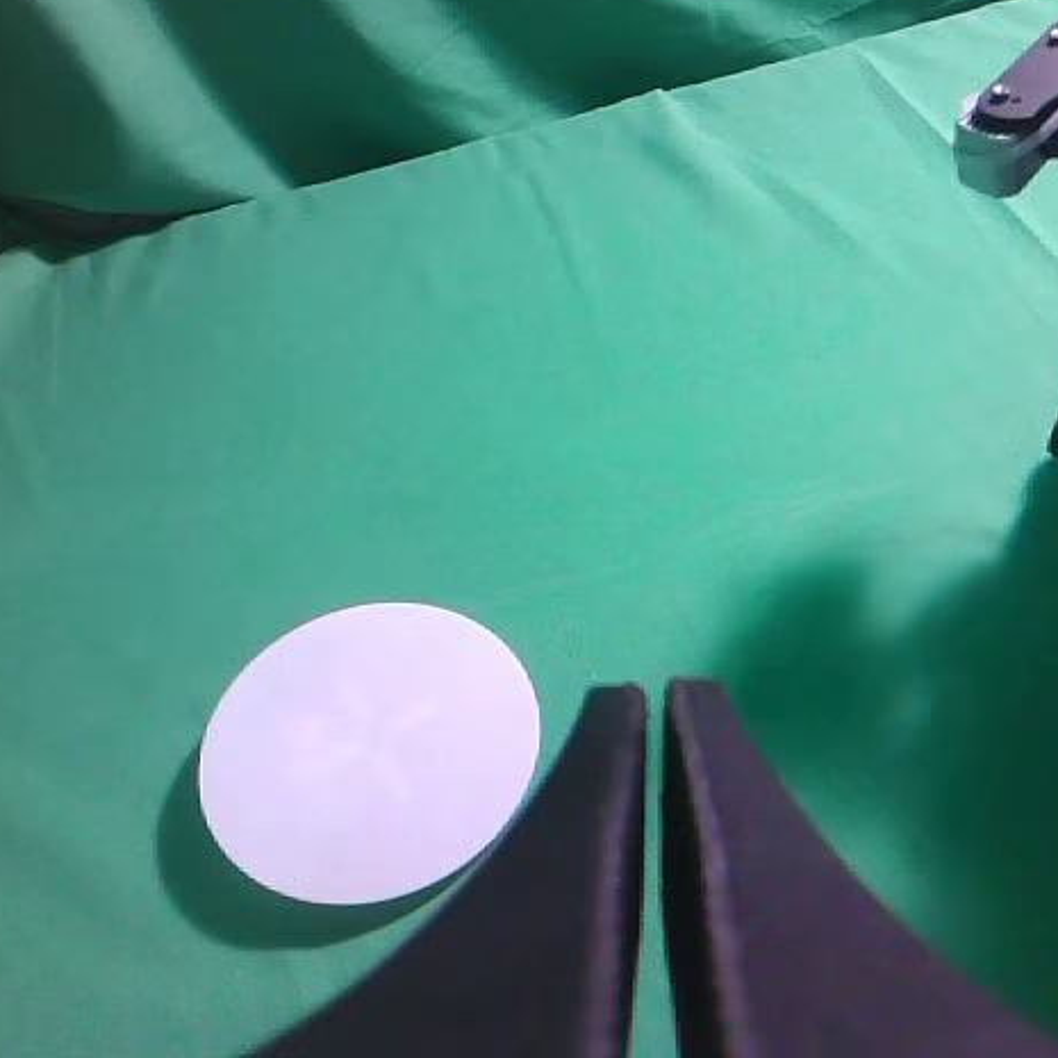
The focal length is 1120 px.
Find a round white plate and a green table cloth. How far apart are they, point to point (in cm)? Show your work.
Round white plate: at (369, 751), depth ~ 39.9 cm
Green table cloth: at (667, 385), depth ~ 52.1 cm
Gap in the image plane ~ 17.7 cm
Depth gap = 52.1 - 39.9 = 12.2 cm
Total distance = sqrt(gap in the image plane**2 + depth gap**2) = sqrt(17.7**2 + 12.2**2) = 21.5 cm
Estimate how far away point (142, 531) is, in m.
0.500
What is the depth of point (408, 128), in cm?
70.1
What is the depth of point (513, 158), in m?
0.676
